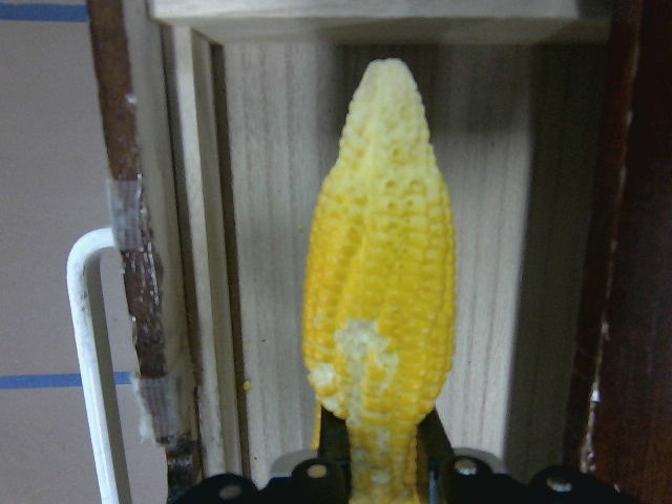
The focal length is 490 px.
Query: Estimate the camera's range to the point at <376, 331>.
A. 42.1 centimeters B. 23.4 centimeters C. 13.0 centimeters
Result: C
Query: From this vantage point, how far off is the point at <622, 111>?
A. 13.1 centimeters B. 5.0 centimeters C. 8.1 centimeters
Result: A
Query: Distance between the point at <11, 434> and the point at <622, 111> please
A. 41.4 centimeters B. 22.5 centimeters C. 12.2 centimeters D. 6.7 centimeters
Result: A
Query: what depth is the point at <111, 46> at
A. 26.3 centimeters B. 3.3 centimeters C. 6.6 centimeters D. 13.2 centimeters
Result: D
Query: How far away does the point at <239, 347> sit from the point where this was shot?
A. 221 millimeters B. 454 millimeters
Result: A
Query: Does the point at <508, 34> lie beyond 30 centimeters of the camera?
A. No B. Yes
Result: A
